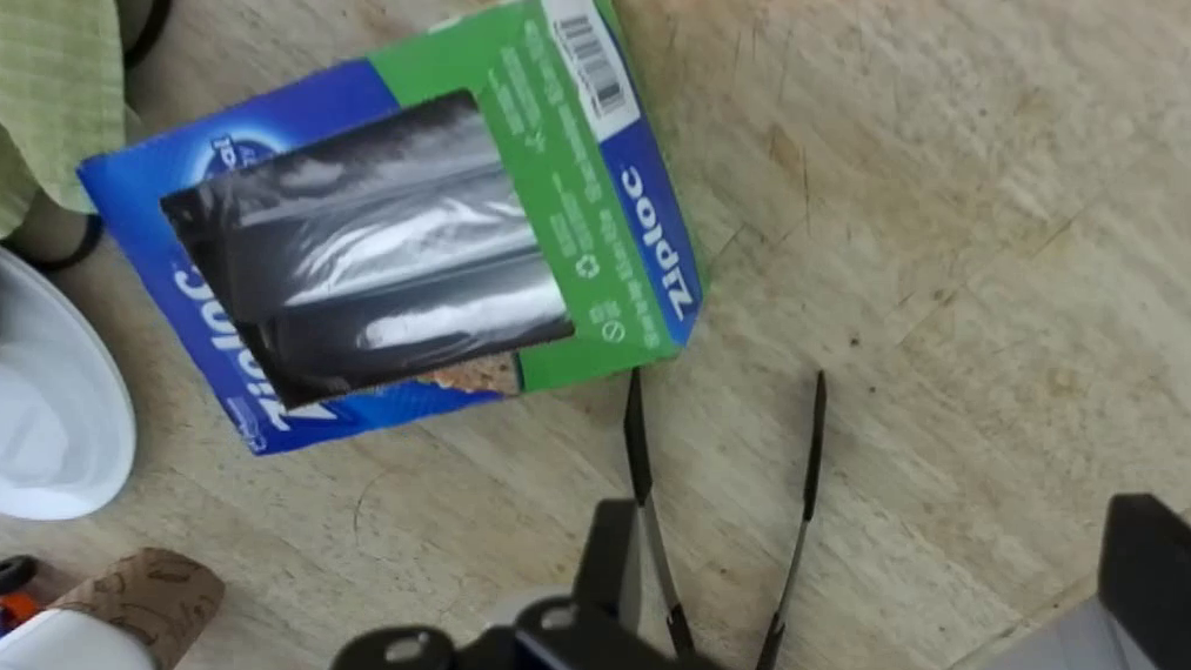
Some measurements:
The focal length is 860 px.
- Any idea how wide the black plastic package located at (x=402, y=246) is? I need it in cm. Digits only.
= 8.8
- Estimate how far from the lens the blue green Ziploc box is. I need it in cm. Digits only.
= 29.3
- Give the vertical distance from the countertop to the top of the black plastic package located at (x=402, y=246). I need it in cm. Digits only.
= 8.0
